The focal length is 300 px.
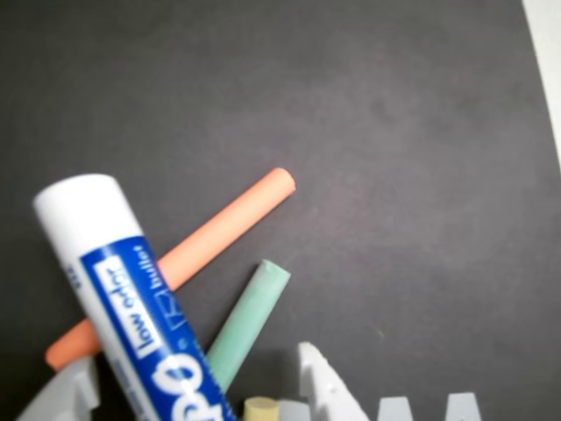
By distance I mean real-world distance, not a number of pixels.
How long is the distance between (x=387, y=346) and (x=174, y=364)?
66mm

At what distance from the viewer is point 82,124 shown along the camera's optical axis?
96 millimetres

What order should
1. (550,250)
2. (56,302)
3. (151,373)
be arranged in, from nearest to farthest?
1. (151,373)
2. (56,302)
3. (550,250)

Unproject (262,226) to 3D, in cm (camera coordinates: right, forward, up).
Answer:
(-0.5, 9.9, -0.4)

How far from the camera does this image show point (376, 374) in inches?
3.79

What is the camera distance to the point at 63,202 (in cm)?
6.8

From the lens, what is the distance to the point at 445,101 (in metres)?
0.12

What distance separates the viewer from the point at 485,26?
131 mm

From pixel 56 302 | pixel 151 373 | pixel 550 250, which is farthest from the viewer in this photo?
pixel 550 250

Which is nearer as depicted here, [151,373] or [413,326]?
[151,373]

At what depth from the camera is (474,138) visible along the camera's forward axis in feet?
0.39

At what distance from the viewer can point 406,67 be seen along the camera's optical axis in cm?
12.0

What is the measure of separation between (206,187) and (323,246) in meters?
0.04

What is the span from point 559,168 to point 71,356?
0.18 meters

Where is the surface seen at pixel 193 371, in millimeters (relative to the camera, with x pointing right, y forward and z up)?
(-19, 68, -35)

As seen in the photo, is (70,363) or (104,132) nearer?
(70,363)

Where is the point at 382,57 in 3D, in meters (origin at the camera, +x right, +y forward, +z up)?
(0.040, 0.119, 0.061)

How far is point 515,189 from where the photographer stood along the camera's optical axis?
0.12 m

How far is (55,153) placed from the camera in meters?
0.09

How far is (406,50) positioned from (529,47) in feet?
0.21

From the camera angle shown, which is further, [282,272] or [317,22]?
[317,22]

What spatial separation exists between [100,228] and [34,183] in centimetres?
4.2

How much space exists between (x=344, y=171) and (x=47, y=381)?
10.9 centimetres
